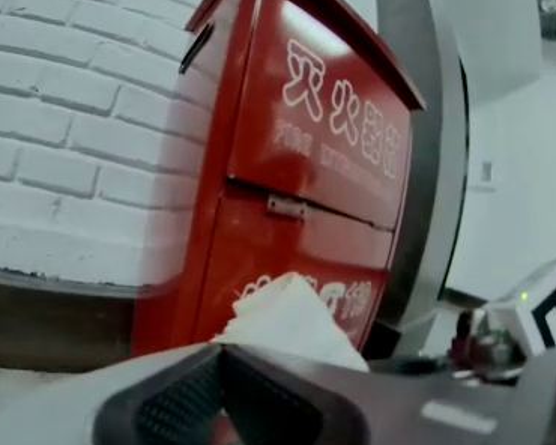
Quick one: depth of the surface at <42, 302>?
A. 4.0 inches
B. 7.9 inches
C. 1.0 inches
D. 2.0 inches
B
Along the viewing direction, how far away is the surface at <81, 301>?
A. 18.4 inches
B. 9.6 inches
B
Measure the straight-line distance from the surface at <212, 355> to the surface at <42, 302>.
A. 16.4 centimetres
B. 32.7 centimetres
B
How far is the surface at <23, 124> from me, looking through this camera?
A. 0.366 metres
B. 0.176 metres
B
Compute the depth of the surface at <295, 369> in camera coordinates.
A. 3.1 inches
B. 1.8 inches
A
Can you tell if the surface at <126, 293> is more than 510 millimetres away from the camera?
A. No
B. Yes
A
